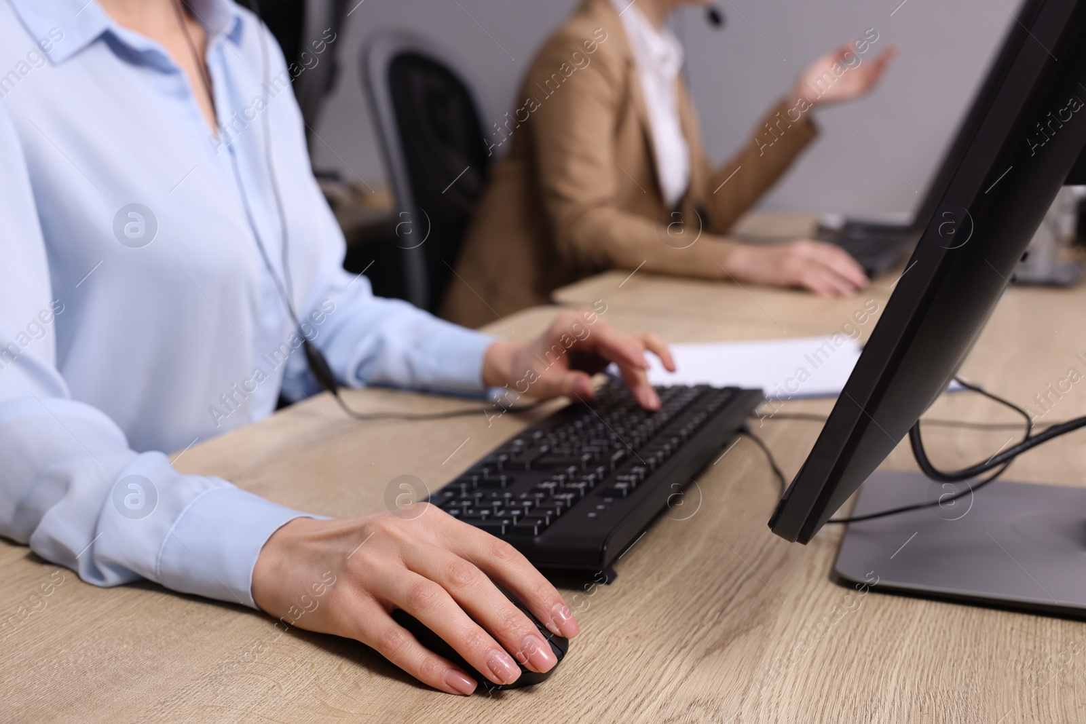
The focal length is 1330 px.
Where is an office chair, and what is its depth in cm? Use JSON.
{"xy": [425, 154], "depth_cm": 202.5}
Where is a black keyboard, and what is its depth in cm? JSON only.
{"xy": [595, 471], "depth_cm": 94.2}
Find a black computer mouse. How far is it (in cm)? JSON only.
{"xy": [468, 668], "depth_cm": 75.9}
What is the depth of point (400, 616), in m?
0.782
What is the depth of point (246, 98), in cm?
132.1
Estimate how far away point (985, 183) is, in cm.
69.1
